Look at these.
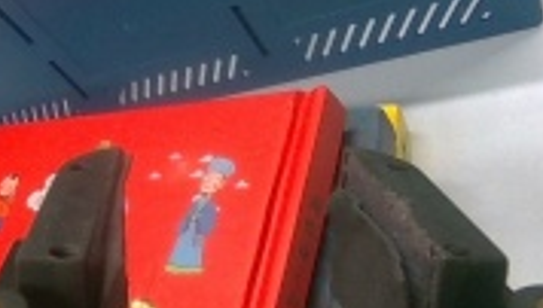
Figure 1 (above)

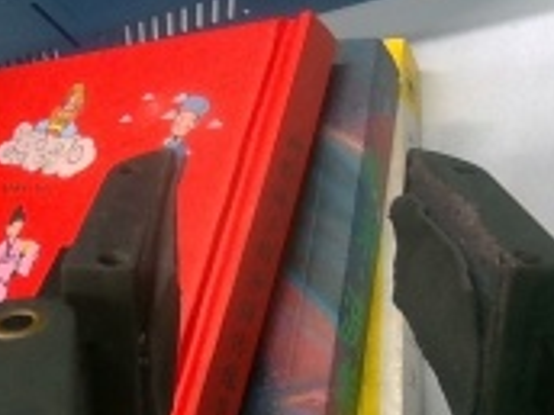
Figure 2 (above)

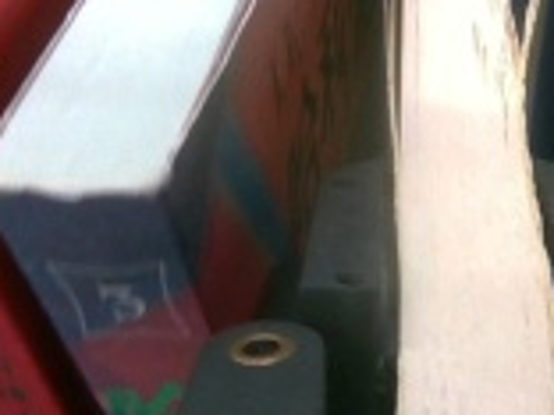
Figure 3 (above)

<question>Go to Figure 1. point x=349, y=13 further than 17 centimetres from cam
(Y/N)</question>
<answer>Y</answer>
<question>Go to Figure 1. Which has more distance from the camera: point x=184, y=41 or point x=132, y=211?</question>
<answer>Point x=184, y=41</answer>
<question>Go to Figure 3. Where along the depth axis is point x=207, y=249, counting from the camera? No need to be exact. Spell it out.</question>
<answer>Seven centimetres</answer>
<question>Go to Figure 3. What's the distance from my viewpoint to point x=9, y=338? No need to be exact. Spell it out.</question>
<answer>Nine centimetres</answer>
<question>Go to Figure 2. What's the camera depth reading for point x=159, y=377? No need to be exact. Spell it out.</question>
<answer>Eight centimetres</answer>
